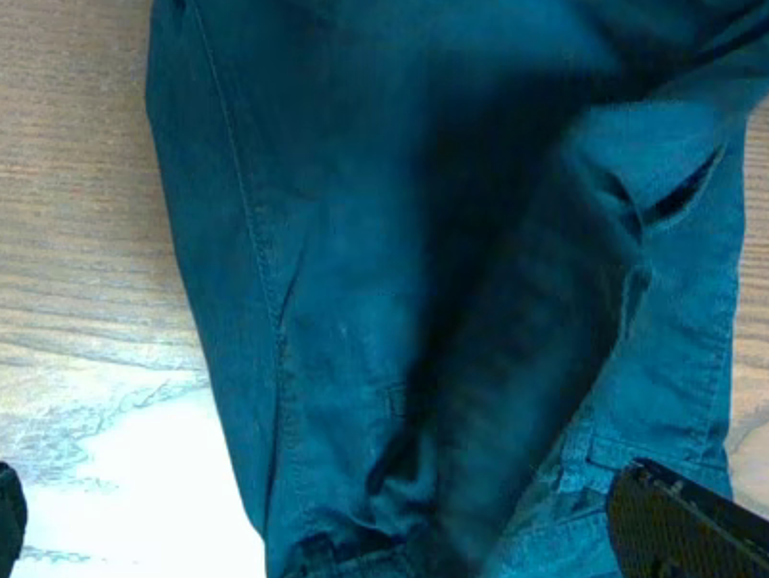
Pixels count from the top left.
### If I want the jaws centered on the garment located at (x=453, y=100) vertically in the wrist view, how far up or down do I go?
Up: 18 mm.

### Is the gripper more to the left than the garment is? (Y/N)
Y.

